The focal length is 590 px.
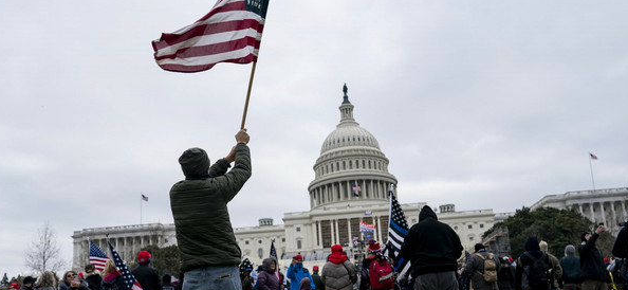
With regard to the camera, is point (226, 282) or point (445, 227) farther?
point (445, 227)

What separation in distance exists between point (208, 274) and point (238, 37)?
120 inches

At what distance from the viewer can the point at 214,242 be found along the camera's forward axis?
18.2 feet

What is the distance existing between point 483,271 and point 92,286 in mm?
8884

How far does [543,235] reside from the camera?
63.4 meters

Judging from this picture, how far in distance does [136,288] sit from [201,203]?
4.70 meters

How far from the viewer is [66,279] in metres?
10.1

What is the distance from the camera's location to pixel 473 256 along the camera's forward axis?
573 inches

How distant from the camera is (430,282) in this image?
317 inches

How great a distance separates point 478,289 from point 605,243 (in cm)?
4960

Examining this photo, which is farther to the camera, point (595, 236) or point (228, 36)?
point (595, 236)

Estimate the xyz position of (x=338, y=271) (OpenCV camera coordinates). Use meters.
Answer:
(0.47, 2.44, 11.34)

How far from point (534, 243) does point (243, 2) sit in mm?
9089

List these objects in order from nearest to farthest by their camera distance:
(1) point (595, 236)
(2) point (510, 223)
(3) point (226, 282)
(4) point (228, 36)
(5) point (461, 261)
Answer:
1. (3) point (226, 282)
2. (4) point (228, 36)
3. (1) point (595, 236)
4. (5) point (461, 261)
5. (2) point (510, 223)

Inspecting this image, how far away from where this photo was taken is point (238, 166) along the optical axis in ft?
19.1

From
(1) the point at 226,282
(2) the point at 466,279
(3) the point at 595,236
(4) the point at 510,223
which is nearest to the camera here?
(1) the point at 226,282

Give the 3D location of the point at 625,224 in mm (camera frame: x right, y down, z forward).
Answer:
(4966, 1277, 9645)

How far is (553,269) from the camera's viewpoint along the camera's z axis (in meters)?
13.4

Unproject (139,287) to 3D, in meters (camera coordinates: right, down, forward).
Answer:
(-2.91, 2.36, 9.57)

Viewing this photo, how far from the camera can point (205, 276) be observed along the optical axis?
551 centimetres

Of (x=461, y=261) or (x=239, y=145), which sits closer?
(x=239, y=145)

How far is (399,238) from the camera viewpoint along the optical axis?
1151 cm

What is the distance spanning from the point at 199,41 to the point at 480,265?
9.88m
